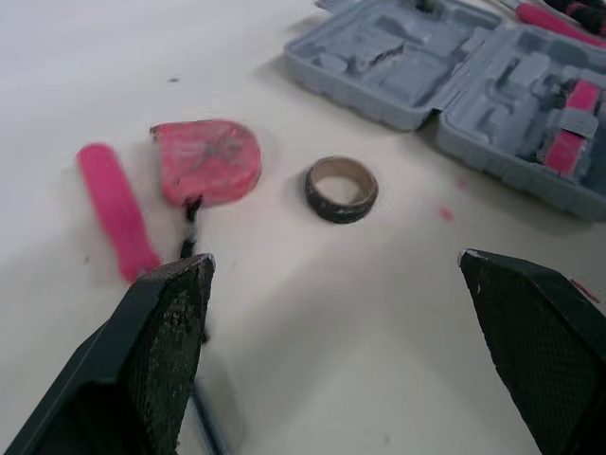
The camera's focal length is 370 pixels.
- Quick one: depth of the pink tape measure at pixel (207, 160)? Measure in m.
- 0.20 metres
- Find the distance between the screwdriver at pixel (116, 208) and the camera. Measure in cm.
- 18 centimetres
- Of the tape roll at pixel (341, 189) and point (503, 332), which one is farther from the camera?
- the tape roll at pixel (341, 189)
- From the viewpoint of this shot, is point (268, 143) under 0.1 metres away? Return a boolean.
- false
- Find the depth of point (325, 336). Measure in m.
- 0.16 metres
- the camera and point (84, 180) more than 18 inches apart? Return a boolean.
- false
